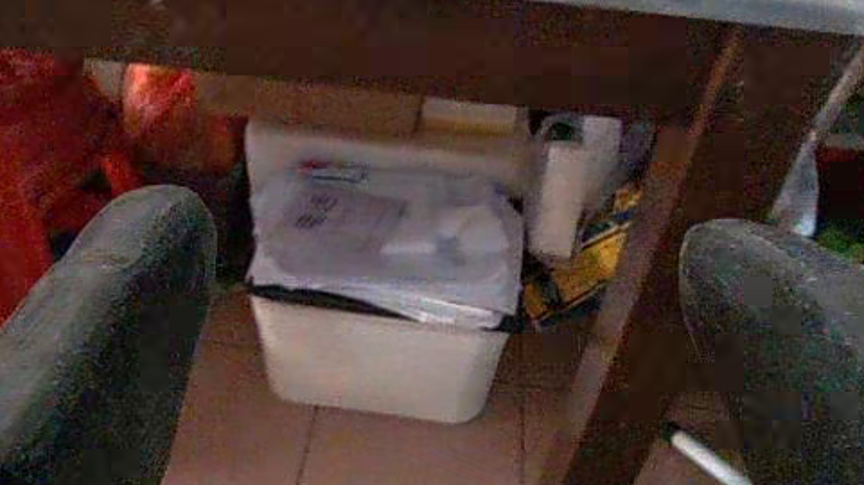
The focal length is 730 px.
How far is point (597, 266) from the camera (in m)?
0.916
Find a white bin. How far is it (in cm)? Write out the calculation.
Location: (340, 360)
Endpoints: (263, 347), (490, 380)
Apparent size = √((490 - 263)² + (380 - 347)²) = 229 px
True size ≈ 29.8 cm
Depth = focal length · true size / apparent size = 730 · 29.8 / 229 = 95.0 cm
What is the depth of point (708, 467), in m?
0.932
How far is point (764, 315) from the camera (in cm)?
8.2
